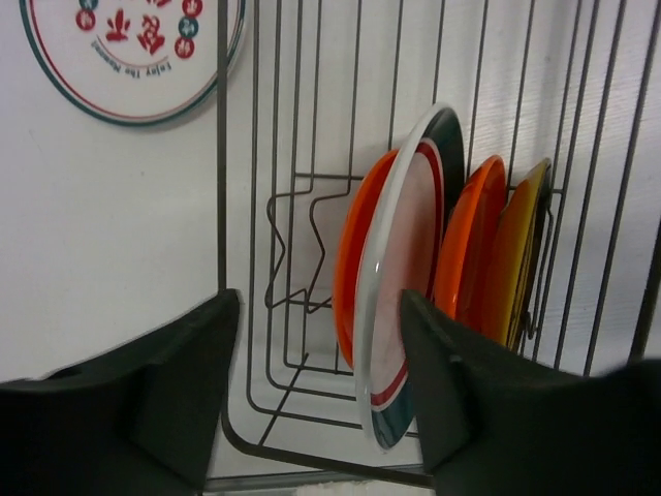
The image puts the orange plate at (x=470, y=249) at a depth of 201 millimetres.
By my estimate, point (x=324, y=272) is 359 millimetres from the camera.
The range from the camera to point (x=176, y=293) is 390 millimetres.
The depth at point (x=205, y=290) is 384 millimetres.
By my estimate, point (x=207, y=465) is 113 millimetres from the camera.
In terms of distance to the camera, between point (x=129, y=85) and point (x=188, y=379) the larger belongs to point (x=129, y=85).
